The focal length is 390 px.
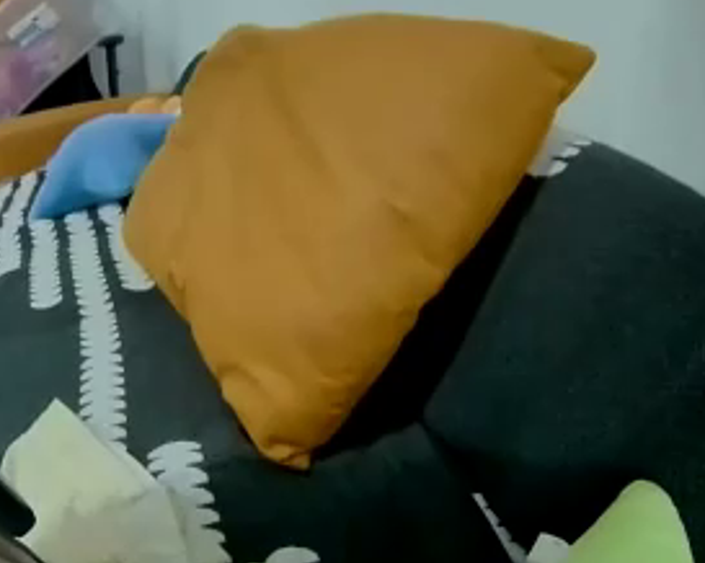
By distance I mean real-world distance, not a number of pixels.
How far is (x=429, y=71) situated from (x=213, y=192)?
0.208 metres

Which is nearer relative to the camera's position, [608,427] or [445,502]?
[608,427]

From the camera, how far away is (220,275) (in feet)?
1.055

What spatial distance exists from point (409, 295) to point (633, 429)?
0.557 feet

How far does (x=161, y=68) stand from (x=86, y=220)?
50.67 inches

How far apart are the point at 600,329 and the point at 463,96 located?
172 mm

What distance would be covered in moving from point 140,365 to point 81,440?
0.120 metres

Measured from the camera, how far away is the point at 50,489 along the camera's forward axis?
0.209 m

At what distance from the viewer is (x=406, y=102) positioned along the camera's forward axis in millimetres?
269

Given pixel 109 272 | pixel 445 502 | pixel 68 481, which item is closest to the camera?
pixel 68 481

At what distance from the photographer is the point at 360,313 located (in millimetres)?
267

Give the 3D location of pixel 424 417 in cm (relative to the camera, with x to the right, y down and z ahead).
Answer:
(6.8, 12.0, 34.1)

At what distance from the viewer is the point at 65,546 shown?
170 millimetres

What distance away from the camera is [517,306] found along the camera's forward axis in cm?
28.7

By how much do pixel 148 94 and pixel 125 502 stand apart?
44.40 inches

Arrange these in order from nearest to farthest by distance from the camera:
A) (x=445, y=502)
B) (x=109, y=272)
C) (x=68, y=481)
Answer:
(x=68, y=481)
(x=445, y=502)
(x=109, y=272)

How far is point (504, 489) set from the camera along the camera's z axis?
27.4cm

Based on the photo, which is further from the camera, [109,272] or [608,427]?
[109,272]

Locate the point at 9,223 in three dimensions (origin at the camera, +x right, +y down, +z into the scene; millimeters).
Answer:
(-657, -157, 610)

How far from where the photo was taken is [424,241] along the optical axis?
0.873ft

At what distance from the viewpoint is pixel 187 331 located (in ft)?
1.383

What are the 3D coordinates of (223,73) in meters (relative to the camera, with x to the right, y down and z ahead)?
(-0.134, -0.239, 0.420)

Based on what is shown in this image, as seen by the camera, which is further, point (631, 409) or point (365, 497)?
point (365, 497)
